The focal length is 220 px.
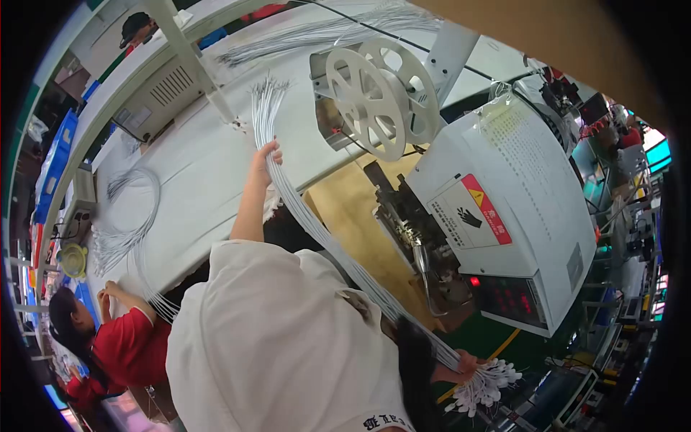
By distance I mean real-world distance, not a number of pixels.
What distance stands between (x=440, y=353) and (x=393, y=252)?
0.33m

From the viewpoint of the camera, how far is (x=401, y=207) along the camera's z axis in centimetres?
50.3

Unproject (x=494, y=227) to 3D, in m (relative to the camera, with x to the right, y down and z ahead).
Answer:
(0.177, 0.008, 0.211)

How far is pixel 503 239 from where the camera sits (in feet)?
0.67

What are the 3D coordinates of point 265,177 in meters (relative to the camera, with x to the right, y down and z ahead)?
(-0.174, -0.099, 0.475)

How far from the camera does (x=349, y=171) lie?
67.8 cm

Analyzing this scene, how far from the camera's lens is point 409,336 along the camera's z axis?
344 mm

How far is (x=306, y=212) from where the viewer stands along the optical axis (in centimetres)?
51.5

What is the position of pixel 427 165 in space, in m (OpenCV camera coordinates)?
(0.115, -0.075, 0.273)

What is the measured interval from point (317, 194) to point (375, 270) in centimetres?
28.5

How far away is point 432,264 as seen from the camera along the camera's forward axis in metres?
0.51

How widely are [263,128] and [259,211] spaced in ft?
0.73

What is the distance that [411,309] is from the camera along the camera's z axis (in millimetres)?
623

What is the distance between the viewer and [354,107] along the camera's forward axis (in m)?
0.25

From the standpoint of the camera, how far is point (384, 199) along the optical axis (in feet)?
1.80
